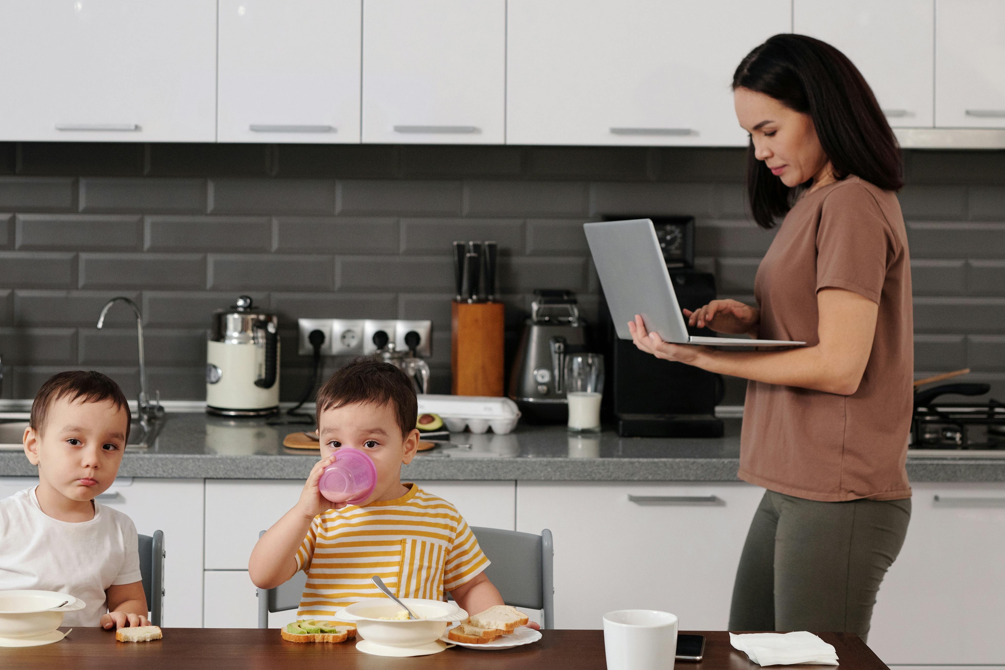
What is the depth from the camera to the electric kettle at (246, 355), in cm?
290.4
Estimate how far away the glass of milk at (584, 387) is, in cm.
277.1
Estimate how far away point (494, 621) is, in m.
1.433
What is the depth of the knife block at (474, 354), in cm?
293.9
